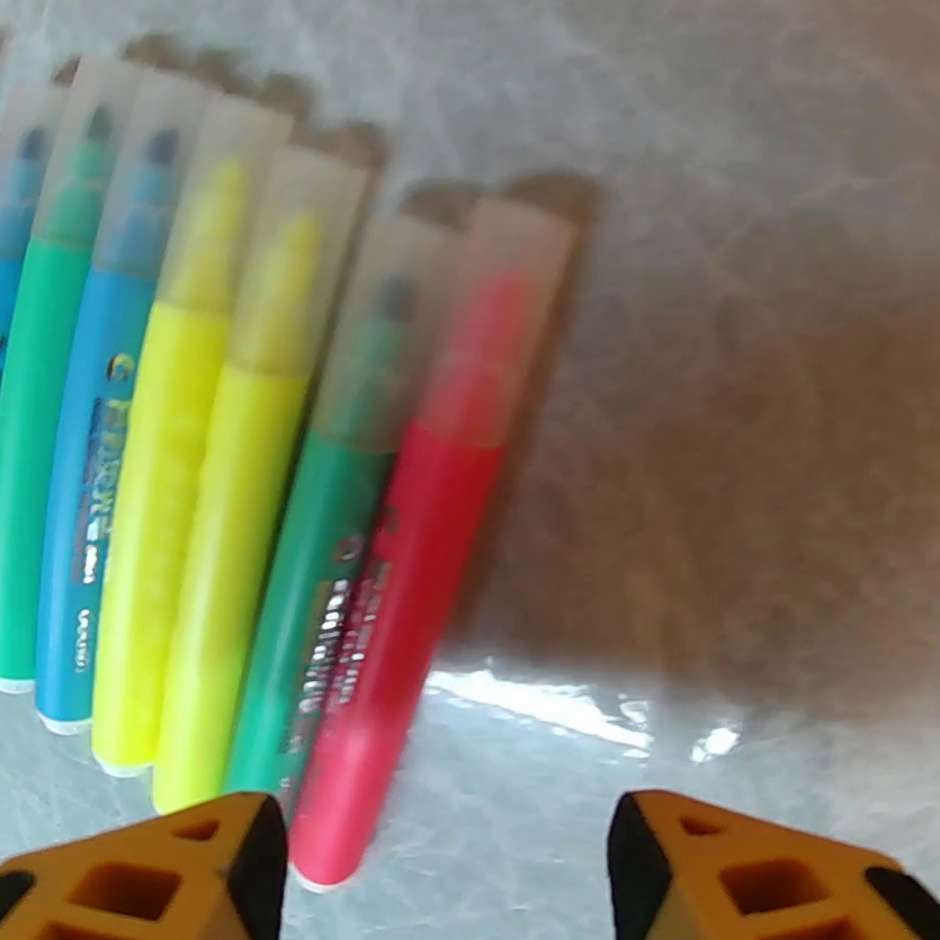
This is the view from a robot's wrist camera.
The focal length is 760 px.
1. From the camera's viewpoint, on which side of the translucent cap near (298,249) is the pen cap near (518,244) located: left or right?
right
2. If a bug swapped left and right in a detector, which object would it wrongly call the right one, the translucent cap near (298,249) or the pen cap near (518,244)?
the translucent cap
